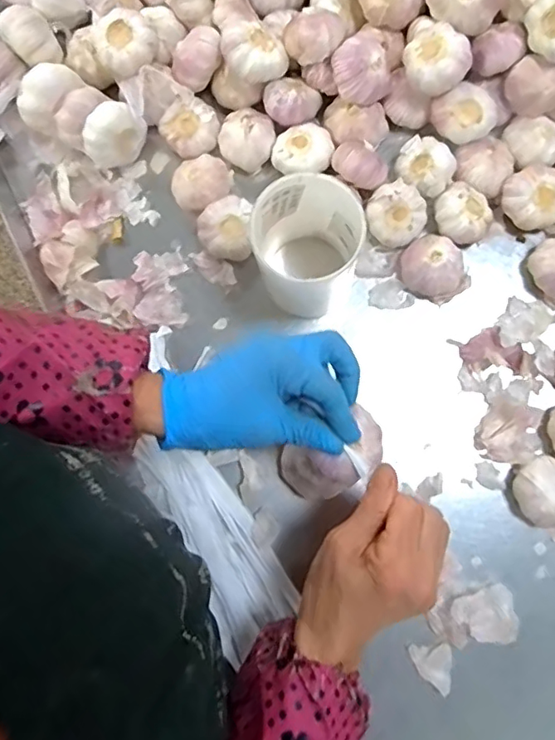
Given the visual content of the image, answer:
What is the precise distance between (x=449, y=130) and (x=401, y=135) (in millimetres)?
58

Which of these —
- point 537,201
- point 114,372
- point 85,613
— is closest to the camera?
point 85,613

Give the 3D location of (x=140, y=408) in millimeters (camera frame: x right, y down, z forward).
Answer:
(-86, 22, 367)

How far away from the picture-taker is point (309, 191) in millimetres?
423

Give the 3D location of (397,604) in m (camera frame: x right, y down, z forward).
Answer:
(0.077, 0.145, 0.373)

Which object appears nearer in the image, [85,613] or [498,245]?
[85,613]

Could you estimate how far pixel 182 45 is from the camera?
510 mm

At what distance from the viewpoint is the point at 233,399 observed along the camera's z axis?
1.224ft

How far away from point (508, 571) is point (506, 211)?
1.070ft

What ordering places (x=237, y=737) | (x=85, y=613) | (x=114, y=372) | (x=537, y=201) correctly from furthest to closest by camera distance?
(x=537, y=201)
(x=237, y=737)
(x=114, y=372)
(x=85, y=613)

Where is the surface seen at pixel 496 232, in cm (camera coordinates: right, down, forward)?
(21.7, -13.7, 52.5)

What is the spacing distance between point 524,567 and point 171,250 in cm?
43.7

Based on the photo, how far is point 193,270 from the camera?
1.772 feet

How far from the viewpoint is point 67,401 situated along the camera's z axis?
36.1 centimetres

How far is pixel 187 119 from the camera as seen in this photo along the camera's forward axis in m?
0.520

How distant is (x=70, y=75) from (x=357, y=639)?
541 mm

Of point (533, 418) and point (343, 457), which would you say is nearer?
point (343, 457)

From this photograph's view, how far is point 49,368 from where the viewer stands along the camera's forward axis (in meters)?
0.363

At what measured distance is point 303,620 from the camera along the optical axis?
0.403 metres

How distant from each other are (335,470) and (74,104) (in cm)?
41.2

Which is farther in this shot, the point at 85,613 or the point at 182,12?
the point at 182,12

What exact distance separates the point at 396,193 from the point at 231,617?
40.0 centimetres

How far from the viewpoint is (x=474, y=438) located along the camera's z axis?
517mm
